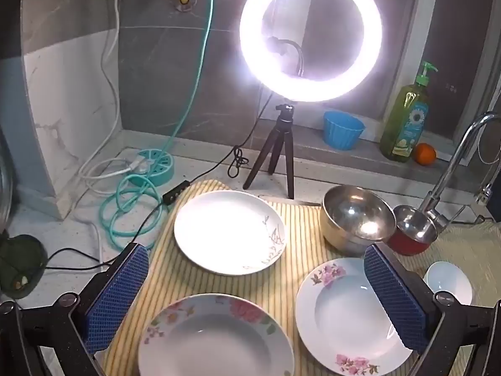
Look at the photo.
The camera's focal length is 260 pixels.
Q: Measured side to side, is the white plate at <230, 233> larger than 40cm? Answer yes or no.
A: No.
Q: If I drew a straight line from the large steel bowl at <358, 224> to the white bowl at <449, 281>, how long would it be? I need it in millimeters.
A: Approximately 214mm.
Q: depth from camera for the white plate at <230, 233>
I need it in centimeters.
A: Close to 42cm.
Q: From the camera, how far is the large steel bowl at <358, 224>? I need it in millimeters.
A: Approximately 449mm.
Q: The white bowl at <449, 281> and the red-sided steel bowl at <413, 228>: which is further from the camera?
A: The red-sided steel bowl is the more distant one.
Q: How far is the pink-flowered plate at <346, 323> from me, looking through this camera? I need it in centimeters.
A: I'd estimate 30cm.
